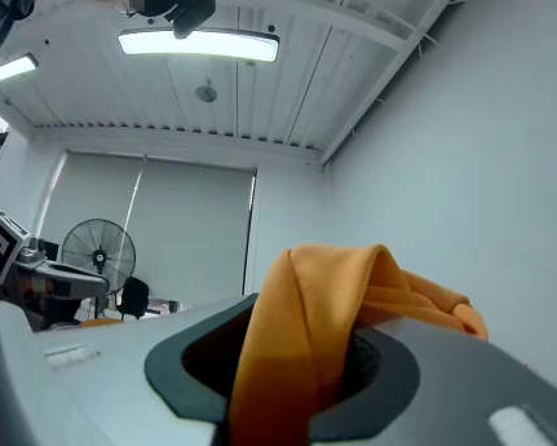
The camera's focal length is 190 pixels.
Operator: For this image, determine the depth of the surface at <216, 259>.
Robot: 241.6 cm.
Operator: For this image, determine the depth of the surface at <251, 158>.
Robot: 263.3 cm.
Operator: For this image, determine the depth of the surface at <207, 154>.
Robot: 257.4 cm.
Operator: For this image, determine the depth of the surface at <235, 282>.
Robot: 239.4 cm.
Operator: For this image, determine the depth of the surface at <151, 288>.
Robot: 220.9 cm.
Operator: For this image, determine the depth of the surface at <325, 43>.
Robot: 116.3 cm.
